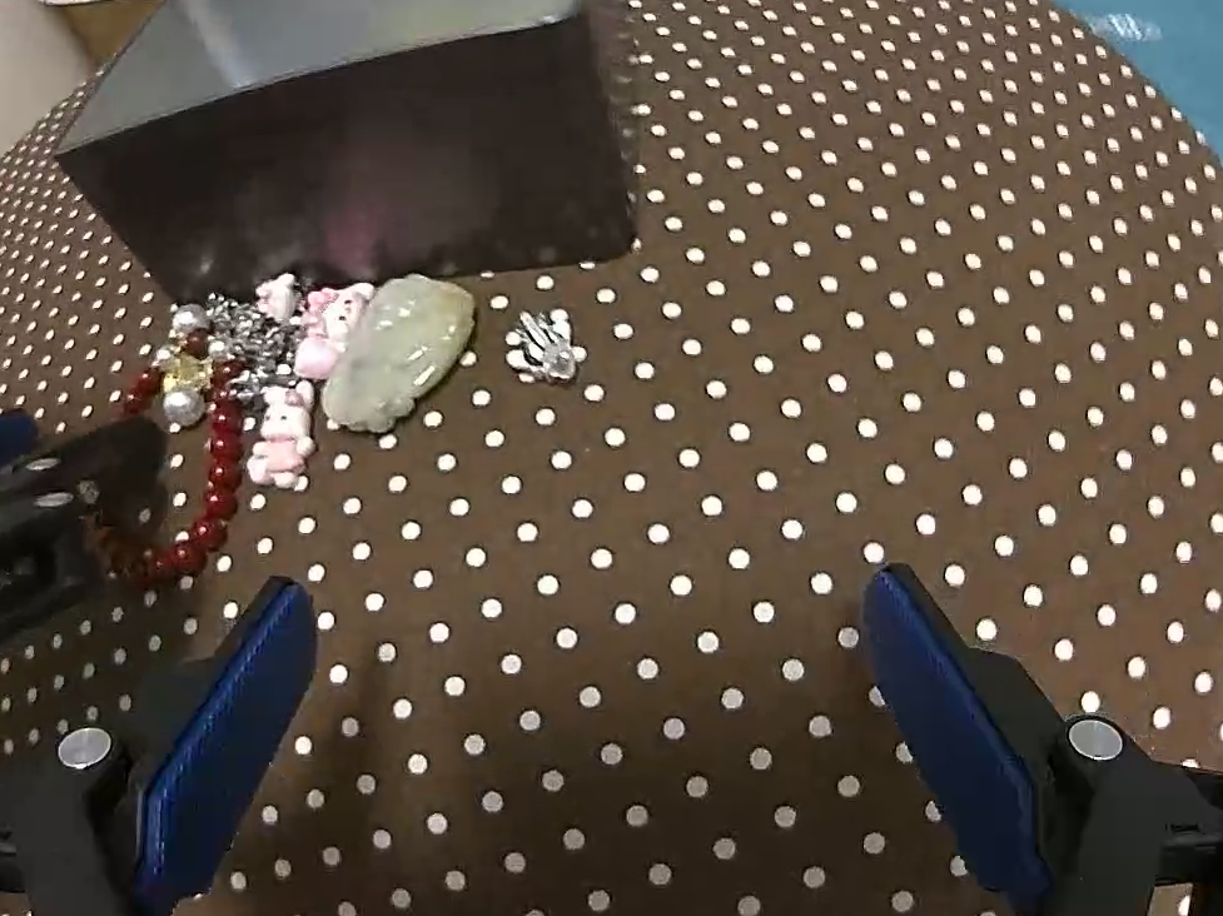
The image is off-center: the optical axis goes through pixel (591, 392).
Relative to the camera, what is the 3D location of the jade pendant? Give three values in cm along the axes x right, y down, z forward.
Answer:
(-4.1, -0.7, 17.6)
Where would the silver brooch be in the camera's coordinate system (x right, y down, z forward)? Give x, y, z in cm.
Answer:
(-0.8, -0.9, 17.4)
